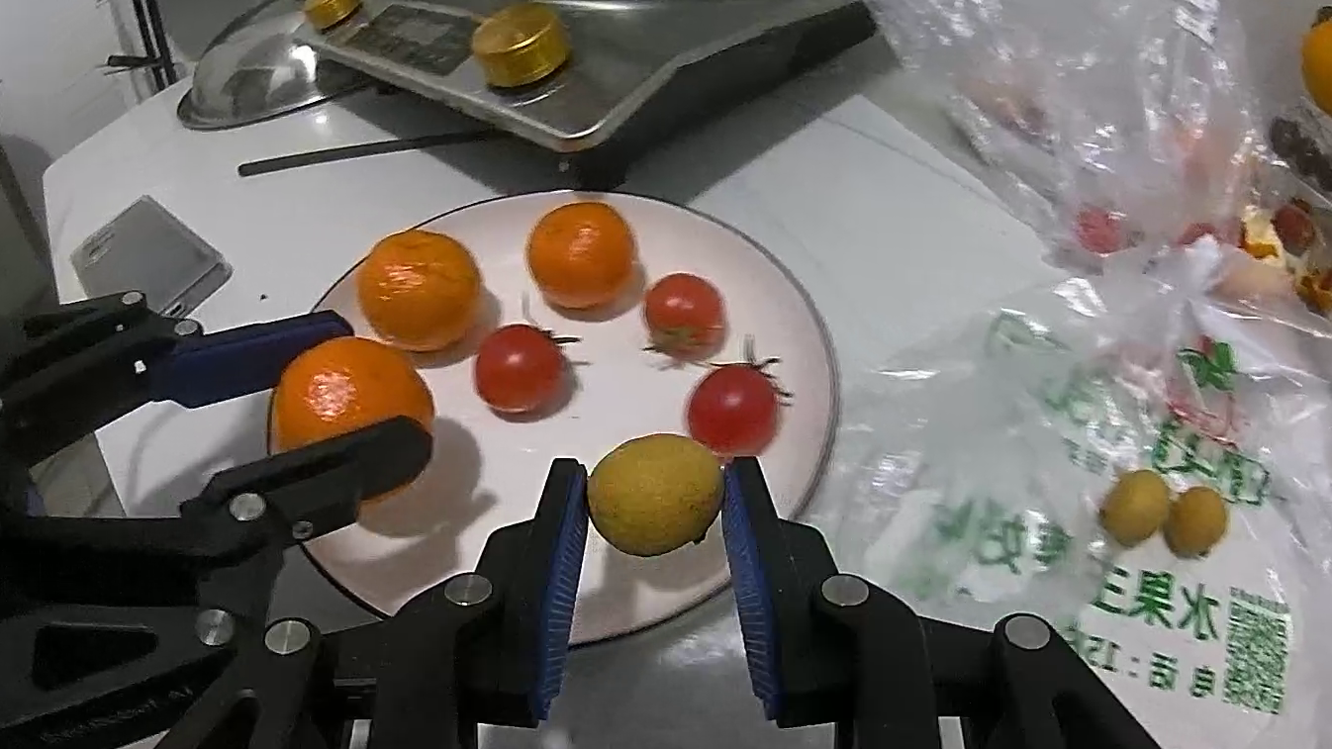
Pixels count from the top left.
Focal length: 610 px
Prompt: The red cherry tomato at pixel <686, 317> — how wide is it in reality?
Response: 2.6 centimeters.

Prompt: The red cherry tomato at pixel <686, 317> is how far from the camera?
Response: 19.8 centimeters.

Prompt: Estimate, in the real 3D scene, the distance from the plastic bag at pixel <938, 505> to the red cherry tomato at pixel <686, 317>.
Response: 10.2 centimeters.

